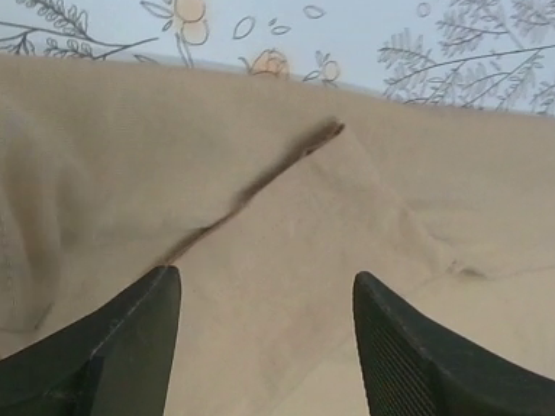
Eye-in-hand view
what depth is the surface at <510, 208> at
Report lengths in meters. The surface at <510, 208> sits about 0.317m away.
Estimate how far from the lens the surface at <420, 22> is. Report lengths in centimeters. Somewhere near 24.3cm.
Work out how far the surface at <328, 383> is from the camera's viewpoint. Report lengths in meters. 0.263m from the camera.
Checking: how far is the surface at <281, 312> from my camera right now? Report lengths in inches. Estimated at 8.8in.
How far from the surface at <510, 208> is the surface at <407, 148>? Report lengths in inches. 4.2in or so.
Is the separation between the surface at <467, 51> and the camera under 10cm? No
